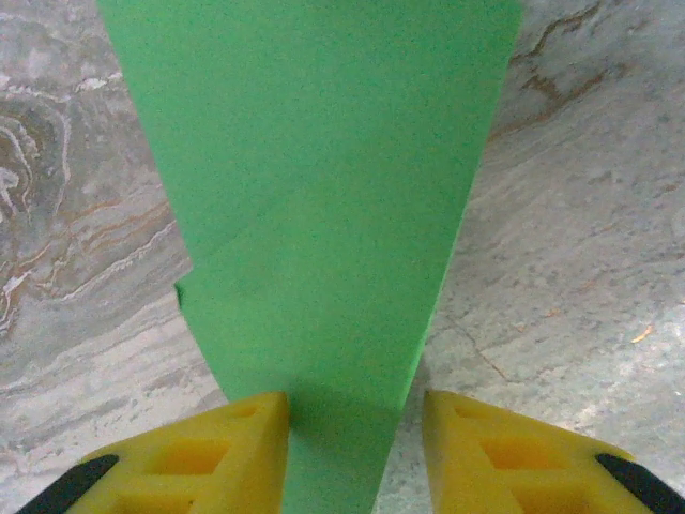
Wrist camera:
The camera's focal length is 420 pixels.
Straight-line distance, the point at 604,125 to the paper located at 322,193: 0.07 m.
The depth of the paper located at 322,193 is 0.11 m.
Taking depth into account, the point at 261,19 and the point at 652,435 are 0.14 m apart.
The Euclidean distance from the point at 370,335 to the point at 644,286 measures 0.07 m.
